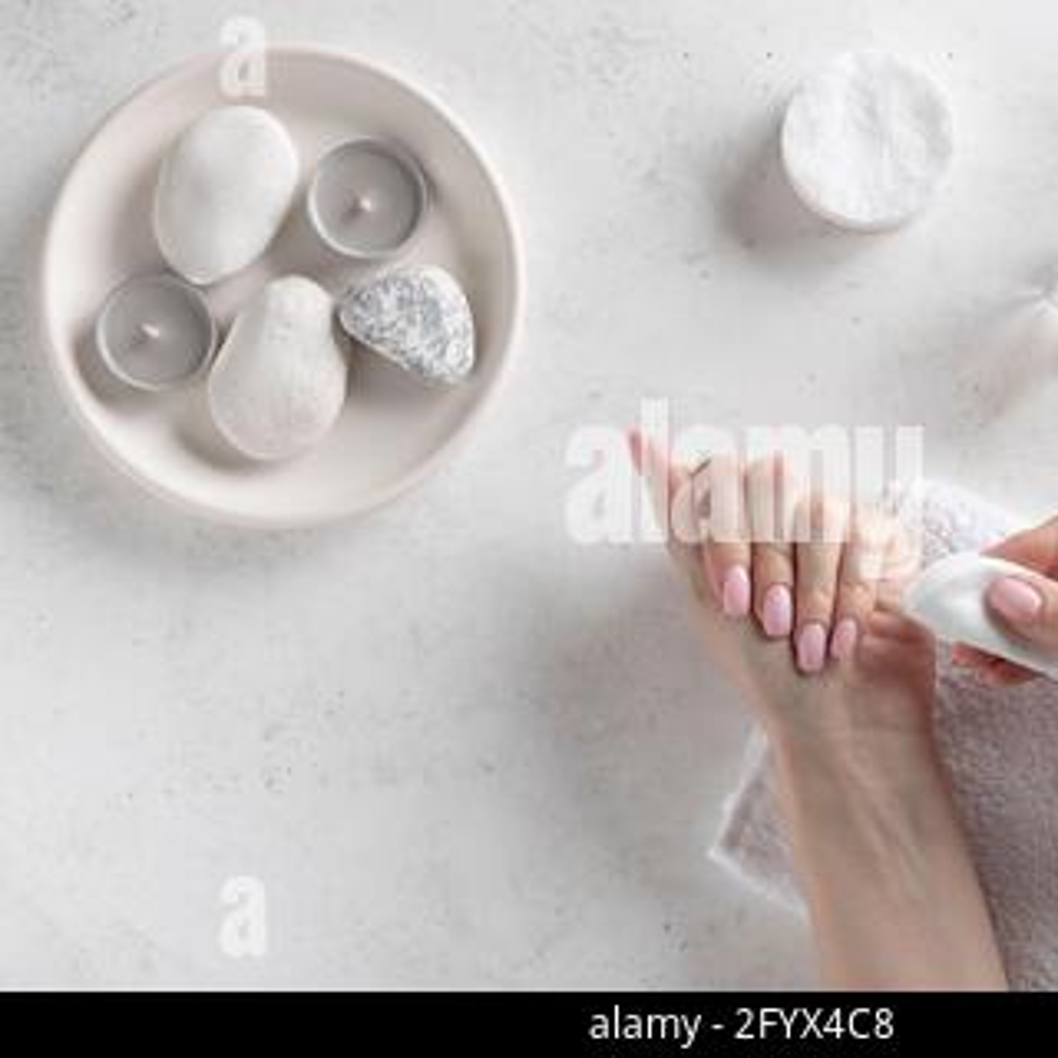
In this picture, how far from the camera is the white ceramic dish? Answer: 34.7 inches
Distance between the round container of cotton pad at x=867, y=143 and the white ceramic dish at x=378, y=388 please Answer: 6.7 inches
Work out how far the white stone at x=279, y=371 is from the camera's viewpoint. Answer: 33.6 inches
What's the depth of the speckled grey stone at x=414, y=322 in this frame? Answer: 33.8 inches
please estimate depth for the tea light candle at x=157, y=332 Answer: 34.3 inches
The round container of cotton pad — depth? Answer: 34.8 inches
